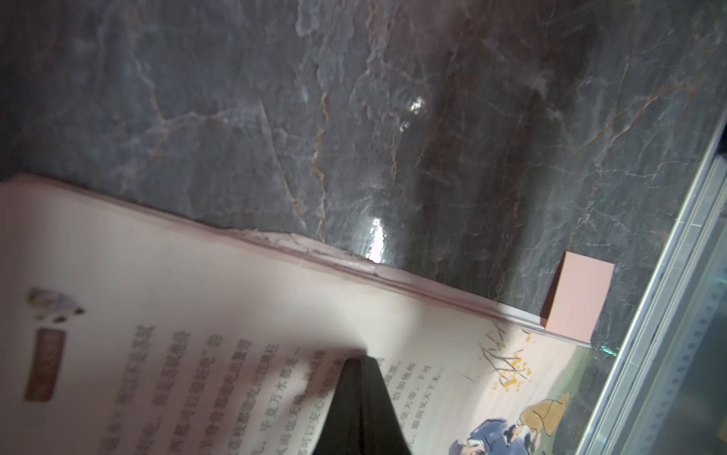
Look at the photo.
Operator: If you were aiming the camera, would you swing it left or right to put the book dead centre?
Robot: Left.
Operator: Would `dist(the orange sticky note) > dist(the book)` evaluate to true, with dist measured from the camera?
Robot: Yes.
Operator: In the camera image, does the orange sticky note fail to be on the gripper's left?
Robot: Yes.
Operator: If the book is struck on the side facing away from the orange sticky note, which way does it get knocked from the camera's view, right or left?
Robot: Right.
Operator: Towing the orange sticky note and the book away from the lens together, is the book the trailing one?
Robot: Yes.
